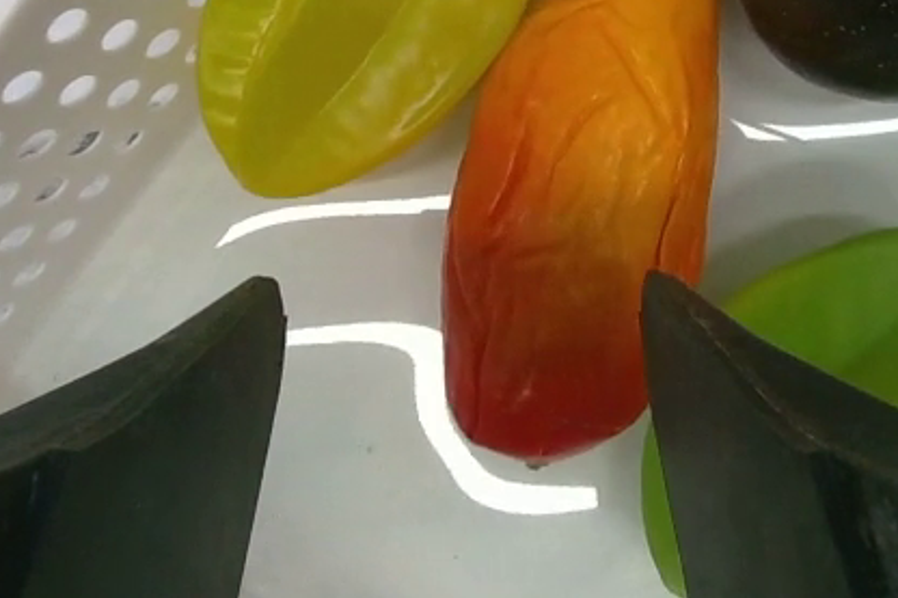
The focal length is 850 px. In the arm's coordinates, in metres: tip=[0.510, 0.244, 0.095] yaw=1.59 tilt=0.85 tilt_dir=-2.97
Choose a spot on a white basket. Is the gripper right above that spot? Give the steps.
White basket: at (35, 158)
Going straight down, the gripper lands at: (482, 277)
Gap right in the image ≈ -0.098 m
Gap up in the image ≈ 0.025 m
Image right, in the arm's axes = (cos(yaw), sin(yaw)) = (cos(1.59), sin(1.59)) = (-0.019, 1.000)
Image up, in the arm's axes = (-sin(yaw), cos(yaw)) = (-1.000, -0.019)
Move = gap right · image right + gap up · image up = -0.098 · (-0.019, 1.000) + 0.025 · (-1.000, -0.019) = (-0.023, -0.098) m
Goal = tip + move = (0.510, 0.244) + (-0.023, -0.098) = (0.487, 0.146) m
Length of the move = √((-0.023)² + (-0.098)²) = 0.101 m
Lined up (within 0.02 m)? 0.101 ≥ 0.02, so no
